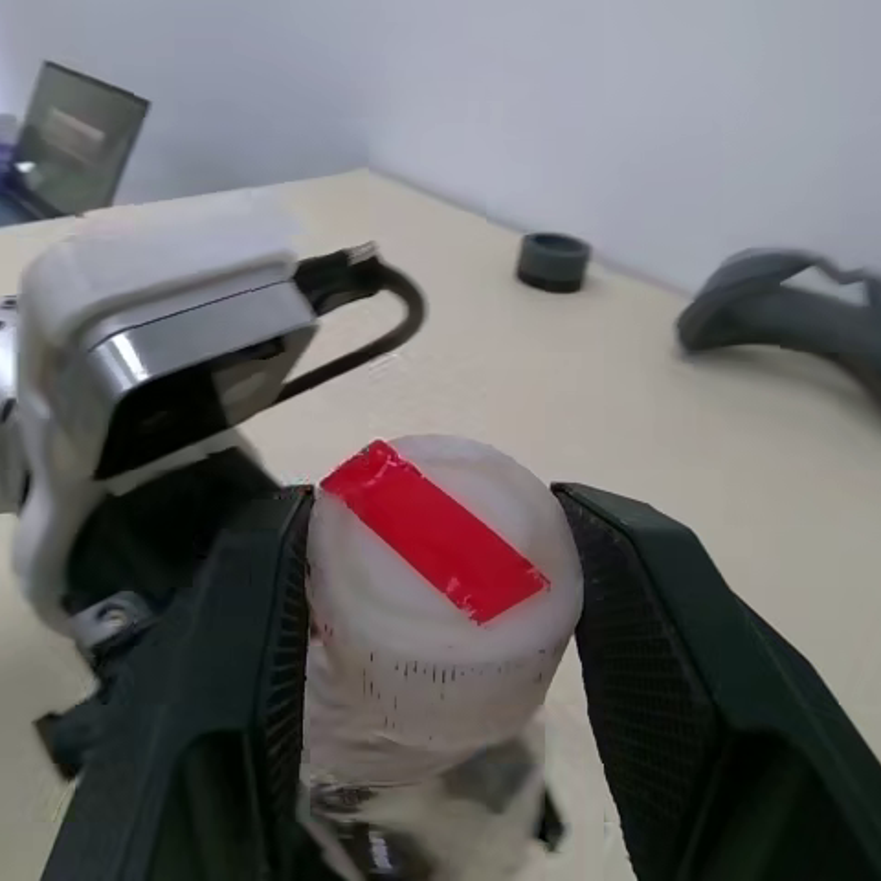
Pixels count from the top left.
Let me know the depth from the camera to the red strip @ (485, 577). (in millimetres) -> roughly 87mm
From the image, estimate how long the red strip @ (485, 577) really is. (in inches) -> roughly 1.2in
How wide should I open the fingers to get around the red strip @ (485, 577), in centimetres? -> roughly 1.0cm
